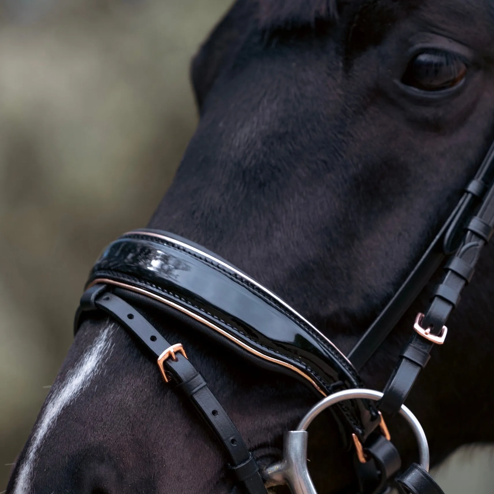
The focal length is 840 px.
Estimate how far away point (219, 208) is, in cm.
46.1
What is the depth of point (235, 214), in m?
0.458
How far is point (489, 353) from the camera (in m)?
0.501
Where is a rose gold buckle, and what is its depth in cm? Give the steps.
Position in the image: (359, 444)
Endpoints: (357, 457), (385, 422)
Span in pixels = sqrt((385 - 357)^2 + (457 - 422)^2) = 45 px
Real span ≈ 2.5 cm
Distance from the camera = focal length * real span / span in pixels = 840 * 2.5 / 45 = 46.7 cm
